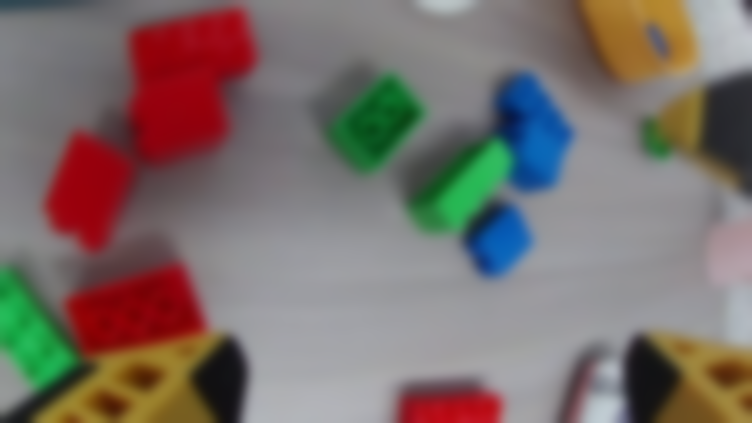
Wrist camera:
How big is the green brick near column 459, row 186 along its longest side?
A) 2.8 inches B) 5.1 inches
A
